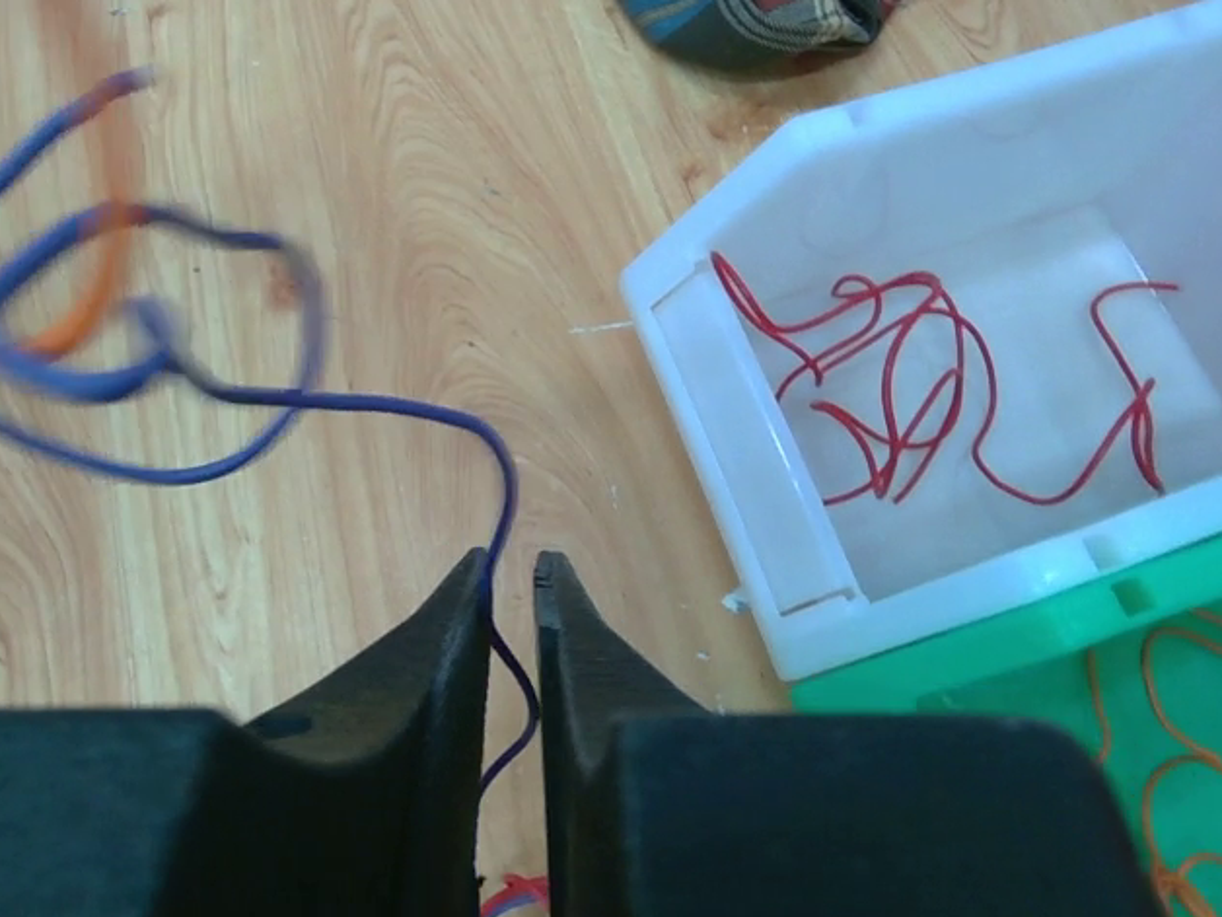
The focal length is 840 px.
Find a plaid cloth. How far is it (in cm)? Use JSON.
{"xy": [732, 47], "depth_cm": 27.8}
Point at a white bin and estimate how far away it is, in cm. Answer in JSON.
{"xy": [1156, 150], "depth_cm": 24.8}
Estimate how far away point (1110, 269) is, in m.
0.270
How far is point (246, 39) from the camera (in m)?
0.304
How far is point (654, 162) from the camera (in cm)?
28.7
